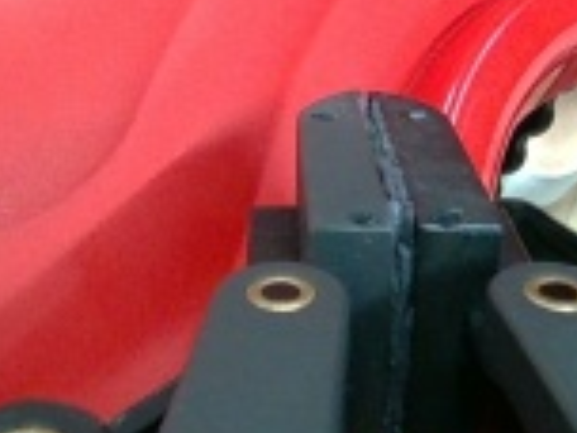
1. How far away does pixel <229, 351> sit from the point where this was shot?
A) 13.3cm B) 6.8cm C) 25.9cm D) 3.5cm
B) 6.8cm
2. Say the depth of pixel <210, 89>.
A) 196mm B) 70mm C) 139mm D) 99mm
C) 139mm
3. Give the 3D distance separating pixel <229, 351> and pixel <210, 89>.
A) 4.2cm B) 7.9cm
B) 7.9cm
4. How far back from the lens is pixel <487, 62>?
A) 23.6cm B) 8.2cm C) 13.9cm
C) 13.9cm
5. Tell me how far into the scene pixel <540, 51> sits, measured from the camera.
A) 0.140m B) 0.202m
A) 0.140m
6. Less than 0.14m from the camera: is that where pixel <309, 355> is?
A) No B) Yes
B) Yes
